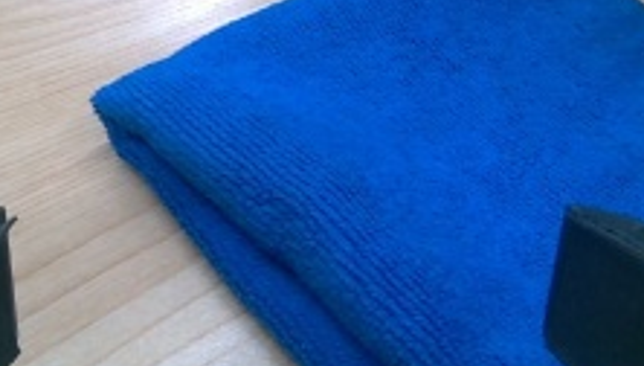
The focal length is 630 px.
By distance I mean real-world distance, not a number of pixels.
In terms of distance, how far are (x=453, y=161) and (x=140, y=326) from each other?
89mm

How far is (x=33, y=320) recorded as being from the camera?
0.141m

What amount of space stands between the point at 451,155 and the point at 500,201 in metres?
0.017

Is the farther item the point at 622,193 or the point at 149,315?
the point at 622,193

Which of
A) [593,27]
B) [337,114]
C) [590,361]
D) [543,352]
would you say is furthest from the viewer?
[593,27]

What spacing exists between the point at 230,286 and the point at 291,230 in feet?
0.080

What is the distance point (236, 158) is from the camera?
148 mm

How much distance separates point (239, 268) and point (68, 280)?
0.044 meters

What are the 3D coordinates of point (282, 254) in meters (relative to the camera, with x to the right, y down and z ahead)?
(-0.009, 0.016, 0.143)

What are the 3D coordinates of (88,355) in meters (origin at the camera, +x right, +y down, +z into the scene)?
(-0.054, 0.040, 0.138)

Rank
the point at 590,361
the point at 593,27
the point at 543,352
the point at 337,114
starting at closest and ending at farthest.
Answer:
the point at 590,361
the point at 543,352
the point at 337,114
the point at 593,27

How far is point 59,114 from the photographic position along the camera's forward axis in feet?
0.600

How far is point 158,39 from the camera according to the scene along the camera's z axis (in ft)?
0.686

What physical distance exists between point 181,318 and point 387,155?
6.4cm

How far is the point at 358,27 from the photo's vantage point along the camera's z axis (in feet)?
0.616

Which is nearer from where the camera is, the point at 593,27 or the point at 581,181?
the point at 581,181

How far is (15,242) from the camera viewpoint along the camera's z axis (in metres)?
0.153

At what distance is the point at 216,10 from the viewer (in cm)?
22.2

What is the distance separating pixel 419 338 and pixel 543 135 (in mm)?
77

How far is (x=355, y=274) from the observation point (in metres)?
0.135

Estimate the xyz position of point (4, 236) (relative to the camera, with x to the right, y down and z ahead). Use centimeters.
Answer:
(-4.5, 0.8, 8.3)

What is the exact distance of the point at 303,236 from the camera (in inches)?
5.45
